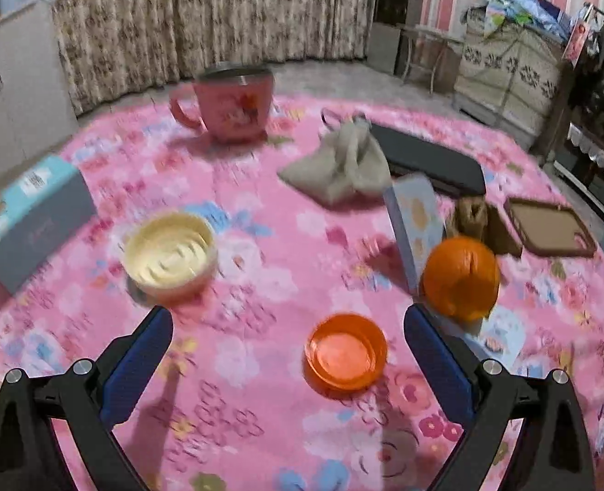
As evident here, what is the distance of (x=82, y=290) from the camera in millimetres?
145

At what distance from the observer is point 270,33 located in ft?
6.226

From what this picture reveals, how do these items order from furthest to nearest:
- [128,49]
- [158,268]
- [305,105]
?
[128,49] > [305,105] > [158,268]

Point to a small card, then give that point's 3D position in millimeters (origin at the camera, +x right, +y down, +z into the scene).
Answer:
(414,221), at (68, -14, 163)

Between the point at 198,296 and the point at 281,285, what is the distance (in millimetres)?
49

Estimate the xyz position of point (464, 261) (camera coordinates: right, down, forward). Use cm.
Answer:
(8.5, 1.0, 13.2)

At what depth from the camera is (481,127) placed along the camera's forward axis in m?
0.372

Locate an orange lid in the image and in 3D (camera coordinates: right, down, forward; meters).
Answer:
(345,351), at (0.022, 0.054, 0.136)

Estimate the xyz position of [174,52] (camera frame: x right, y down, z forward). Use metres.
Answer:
(-0.910, -1.391, 1.560)

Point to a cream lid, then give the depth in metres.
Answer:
[169, 253], 0.167 metres

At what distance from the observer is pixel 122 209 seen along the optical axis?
0.643 feet

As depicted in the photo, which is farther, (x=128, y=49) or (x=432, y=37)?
(x=432, y=37)

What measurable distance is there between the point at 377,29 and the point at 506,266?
2.883m

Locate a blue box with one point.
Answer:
(33, 221)

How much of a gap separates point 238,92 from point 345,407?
243 millimetres

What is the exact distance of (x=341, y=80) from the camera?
1923 mm

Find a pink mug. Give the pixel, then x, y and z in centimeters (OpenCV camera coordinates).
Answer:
(231, 102), at (-6.1, -12.6, 22.3)

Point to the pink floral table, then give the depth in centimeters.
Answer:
[240, 432], 10.7 centimeters

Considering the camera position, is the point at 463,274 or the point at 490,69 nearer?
the point at 463,274

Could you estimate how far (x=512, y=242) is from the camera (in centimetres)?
15.8

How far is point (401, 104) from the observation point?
5.565ft

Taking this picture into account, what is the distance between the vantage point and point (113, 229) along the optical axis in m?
0.182

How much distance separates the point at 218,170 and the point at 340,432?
0.711ft
